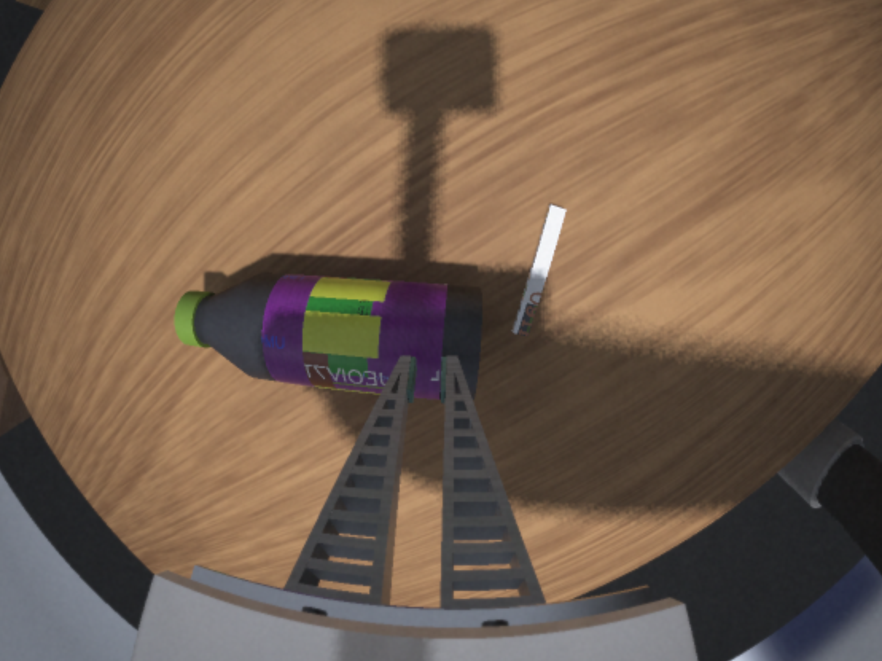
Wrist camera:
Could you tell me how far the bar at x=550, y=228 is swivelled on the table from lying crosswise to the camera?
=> 76°
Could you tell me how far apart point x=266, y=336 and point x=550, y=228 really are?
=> 14.2cm
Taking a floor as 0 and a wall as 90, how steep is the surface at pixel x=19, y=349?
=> 0°
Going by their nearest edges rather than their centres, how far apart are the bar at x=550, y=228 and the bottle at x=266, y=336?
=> 2.0cm
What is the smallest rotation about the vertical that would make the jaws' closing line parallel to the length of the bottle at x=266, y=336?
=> 4°
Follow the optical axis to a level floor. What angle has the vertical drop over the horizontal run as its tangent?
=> 72°
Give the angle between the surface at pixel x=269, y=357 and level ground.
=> 12°
